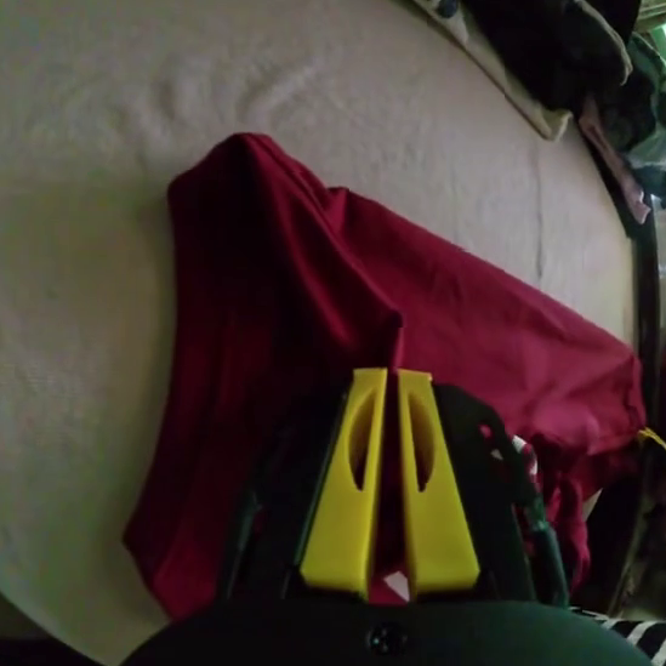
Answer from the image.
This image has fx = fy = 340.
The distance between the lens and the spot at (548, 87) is 31.1 centimetres.
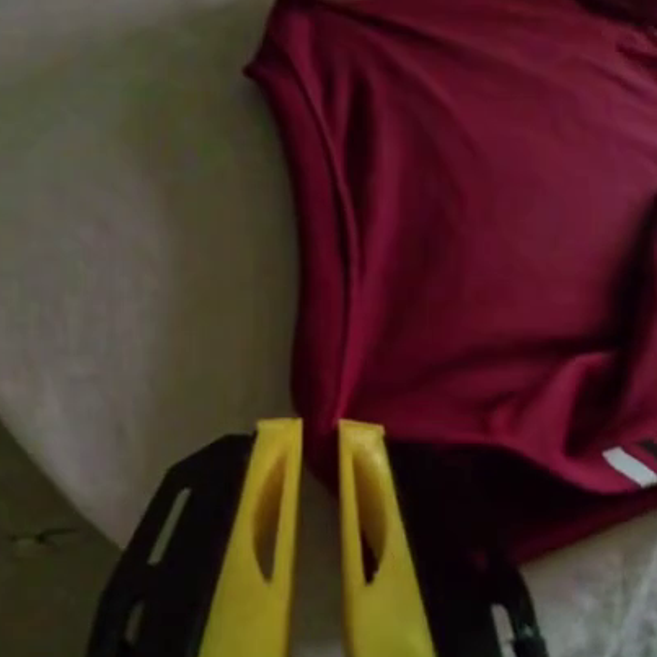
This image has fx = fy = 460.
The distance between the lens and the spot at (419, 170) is 24.8 centimetres.
